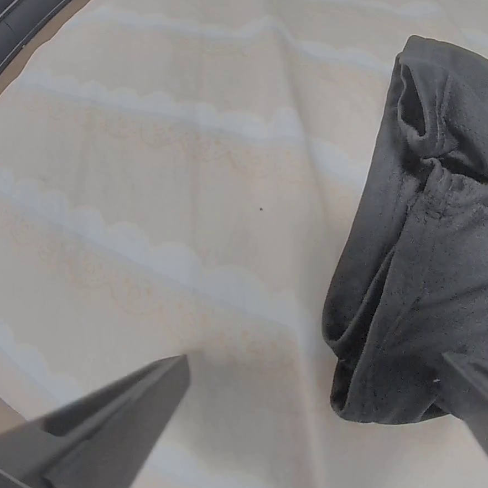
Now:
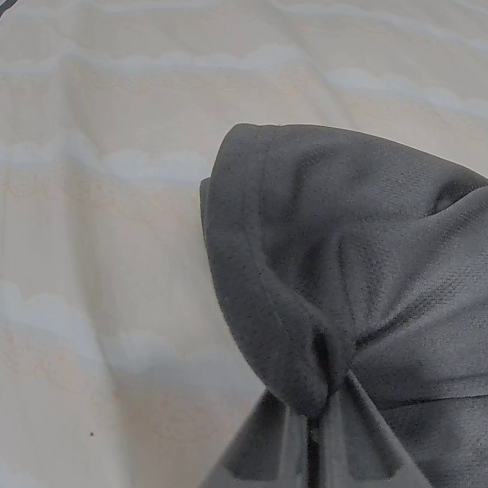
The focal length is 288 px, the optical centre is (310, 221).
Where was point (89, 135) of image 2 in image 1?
[282, 26]
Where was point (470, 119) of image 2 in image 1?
out of view
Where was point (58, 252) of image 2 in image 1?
[257, 87]
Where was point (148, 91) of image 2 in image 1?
[328, 10]
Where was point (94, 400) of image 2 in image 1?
[273, 182]
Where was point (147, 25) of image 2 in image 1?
out of view
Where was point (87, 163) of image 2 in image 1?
[283, 41]
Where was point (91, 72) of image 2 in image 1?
out of view
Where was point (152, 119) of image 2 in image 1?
[334, 27]
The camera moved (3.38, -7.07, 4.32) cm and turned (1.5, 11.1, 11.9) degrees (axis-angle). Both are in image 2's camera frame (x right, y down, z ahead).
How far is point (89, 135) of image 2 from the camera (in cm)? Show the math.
Same point in image 1: (282, 26)
Lens distortion: too large to triangulate
Depth by eye ≈ 11.7 cm
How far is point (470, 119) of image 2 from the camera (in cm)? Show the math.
Same point in image 1: out of view, so can't triangulate
Depth by eye ≈ 14.9 cm
